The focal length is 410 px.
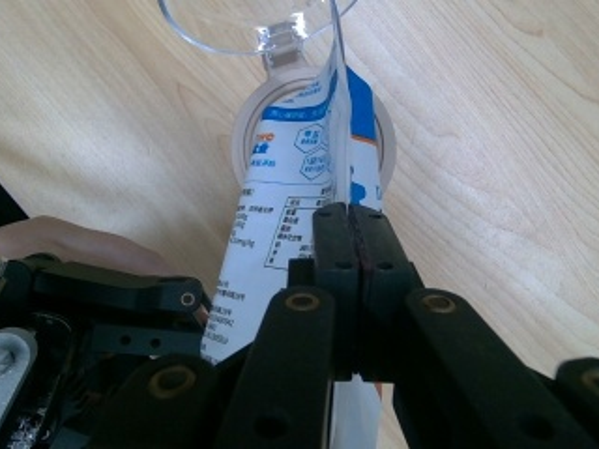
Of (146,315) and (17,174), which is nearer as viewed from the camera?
(146,315)

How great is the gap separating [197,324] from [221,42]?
21.5cm

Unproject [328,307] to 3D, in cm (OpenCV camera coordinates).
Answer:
(0.5, 1.5, 7.2)

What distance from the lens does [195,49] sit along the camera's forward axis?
0.286 metres

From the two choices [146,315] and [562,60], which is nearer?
[146,315]

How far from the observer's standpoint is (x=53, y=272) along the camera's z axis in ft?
0.416

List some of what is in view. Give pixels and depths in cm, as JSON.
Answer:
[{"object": "pouch", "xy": [291, 188], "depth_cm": 15.9}]

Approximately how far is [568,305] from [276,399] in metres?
0.310

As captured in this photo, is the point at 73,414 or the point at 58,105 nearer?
the point at 73,414

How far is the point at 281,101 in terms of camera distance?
0.183 m

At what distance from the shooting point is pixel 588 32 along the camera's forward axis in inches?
11.20

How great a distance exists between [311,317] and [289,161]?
10.3 centimetres

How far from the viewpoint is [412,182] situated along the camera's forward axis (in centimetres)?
28.7

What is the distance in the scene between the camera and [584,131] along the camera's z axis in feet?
0.937

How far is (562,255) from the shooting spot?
28.7 cm

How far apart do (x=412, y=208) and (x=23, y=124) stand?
0.279m

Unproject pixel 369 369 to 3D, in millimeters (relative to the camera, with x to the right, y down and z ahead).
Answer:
(15, 31, 86)

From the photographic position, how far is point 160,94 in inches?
11.28
